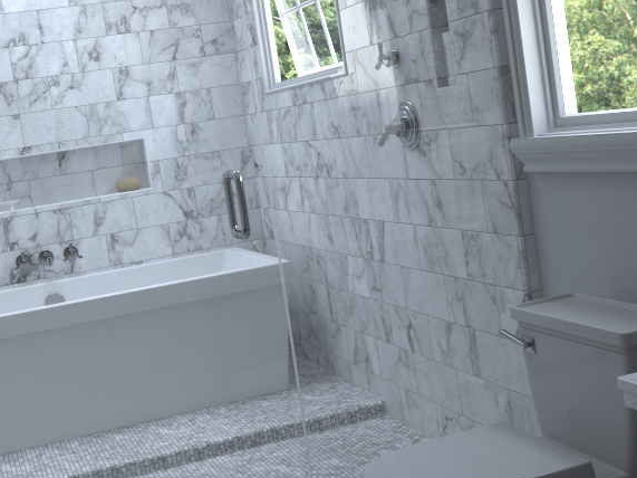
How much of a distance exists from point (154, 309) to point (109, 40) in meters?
2.25

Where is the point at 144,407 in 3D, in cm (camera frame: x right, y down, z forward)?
(-97, 94, 550)

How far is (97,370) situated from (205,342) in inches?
25.3

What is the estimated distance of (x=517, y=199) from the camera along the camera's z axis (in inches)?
113

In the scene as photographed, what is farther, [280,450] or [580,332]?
[280,450]

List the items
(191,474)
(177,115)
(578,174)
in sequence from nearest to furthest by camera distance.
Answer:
(578,174) < (191,474) < (177,115)

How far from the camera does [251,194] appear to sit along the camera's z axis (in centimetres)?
685

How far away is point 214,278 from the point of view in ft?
19.0

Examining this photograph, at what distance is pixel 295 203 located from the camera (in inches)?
255

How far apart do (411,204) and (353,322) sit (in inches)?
31.6

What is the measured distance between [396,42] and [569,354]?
3955 millimetres

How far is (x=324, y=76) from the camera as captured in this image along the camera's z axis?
639 cm

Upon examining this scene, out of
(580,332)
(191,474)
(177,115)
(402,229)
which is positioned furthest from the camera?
(177,115)

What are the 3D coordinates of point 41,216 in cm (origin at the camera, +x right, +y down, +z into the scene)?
(-180, -15, 630)

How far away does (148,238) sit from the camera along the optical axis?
6.47 m

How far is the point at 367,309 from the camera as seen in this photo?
19.3 feet

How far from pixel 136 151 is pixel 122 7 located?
110 cm

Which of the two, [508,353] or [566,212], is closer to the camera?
[566,212]

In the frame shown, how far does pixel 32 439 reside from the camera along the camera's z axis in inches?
209

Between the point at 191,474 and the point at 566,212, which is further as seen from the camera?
the point at 191,474

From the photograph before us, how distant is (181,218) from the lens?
259 inches

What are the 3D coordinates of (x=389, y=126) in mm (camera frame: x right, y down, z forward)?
(410, -651, 5765)

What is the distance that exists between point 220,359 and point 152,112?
6.46 ft
